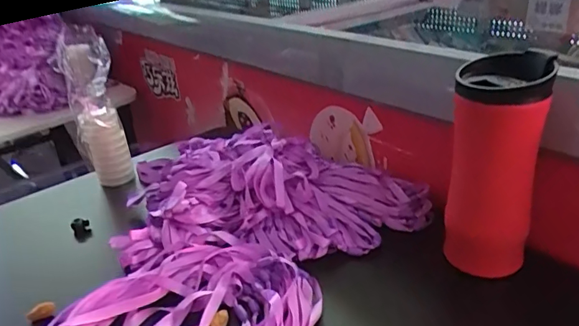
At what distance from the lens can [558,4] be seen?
93.10 inches

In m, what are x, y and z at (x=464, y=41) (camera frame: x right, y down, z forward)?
(0.423, -0.292, 1.195)

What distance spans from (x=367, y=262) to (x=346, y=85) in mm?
246

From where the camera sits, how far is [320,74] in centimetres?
72.9

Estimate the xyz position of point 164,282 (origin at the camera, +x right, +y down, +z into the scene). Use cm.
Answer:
(-11.7, 11.2, 46.5)

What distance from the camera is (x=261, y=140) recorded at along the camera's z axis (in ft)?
1.97

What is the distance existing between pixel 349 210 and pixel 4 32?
149.7 cm

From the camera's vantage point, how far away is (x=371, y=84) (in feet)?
2.18

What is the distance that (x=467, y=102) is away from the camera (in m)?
0.41

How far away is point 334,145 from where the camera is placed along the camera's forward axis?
2.382 ft

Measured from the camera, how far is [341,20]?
1019 millimetres

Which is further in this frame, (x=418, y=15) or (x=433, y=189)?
(x=418, y=15)

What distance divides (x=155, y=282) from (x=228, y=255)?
73mm

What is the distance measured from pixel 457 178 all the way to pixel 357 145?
247 millimetres

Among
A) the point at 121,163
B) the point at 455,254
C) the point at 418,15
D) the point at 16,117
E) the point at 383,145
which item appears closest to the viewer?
the point at 455,254

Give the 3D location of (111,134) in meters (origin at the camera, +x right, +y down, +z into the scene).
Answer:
(-0.247, -0.040, 0.688)

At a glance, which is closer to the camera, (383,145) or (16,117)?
(383,145)

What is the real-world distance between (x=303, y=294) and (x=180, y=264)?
0.13 m

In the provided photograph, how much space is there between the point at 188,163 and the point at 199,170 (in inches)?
1.25

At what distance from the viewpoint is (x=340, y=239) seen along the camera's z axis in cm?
50.9

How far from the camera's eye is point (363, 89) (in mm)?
665

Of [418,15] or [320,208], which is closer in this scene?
[320,208]

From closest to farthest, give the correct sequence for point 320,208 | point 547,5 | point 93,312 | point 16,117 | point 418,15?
point 93,312 → point 320,208 → point 16,117 → point 418,15 → point 547,5
